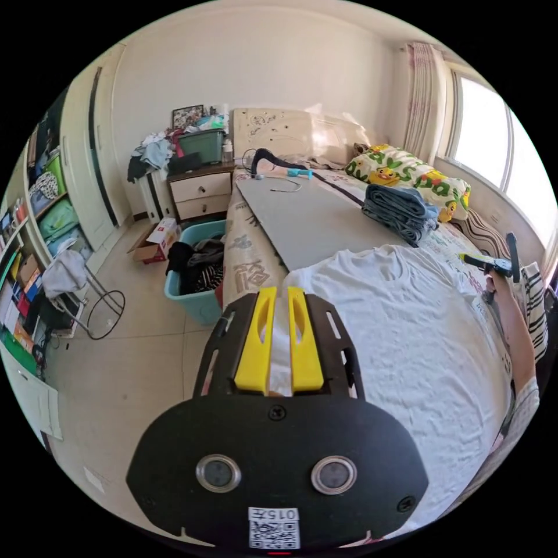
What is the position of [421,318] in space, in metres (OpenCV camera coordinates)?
(0.289, 0.069, 0.255)

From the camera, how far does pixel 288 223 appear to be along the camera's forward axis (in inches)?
18.87

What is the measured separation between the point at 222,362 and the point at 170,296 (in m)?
0.588

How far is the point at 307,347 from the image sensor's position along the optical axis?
0.250ft

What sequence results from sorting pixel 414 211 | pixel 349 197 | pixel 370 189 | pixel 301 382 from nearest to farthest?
pixel 301 382 → pixel 414 211 → pixel 370 189 → pixel 349 197

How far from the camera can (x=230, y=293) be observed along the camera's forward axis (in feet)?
1.076

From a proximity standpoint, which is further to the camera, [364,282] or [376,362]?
[364,282]

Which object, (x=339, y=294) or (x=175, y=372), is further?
(x=175, y=372)

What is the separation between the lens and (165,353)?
2.078ft

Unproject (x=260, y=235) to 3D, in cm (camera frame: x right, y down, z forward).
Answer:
(-5.6, -13.8, 44.8)

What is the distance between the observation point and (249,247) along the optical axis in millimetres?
413

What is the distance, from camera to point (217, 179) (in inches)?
43.63

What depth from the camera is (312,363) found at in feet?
0.224

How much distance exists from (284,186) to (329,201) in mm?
285

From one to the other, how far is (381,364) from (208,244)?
3.015 feet

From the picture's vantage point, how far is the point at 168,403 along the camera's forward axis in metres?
0.482

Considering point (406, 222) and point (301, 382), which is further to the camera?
point (406, 222)

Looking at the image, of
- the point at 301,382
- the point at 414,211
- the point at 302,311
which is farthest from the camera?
the point at 414,211

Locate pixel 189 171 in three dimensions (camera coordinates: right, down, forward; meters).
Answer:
(-0.775, -0.962, 1.062)

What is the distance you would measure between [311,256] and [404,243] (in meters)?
0.373

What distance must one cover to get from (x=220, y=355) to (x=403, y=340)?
29.6 centimetres

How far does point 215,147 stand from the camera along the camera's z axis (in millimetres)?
1095

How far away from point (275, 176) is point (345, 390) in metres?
1.179
